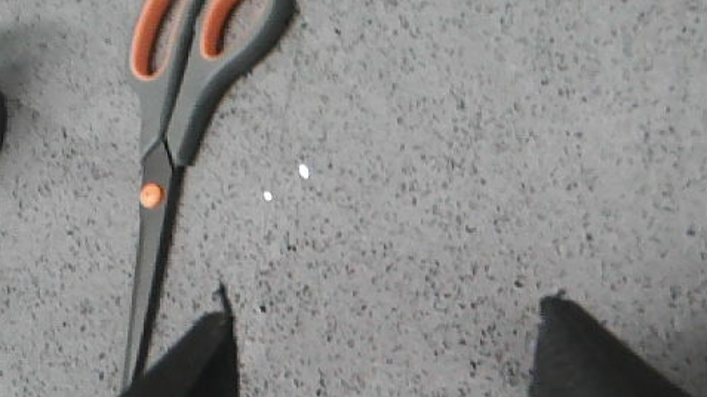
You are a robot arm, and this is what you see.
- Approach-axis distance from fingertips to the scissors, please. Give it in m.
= 0.223
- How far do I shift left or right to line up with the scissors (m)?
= 0.091 left
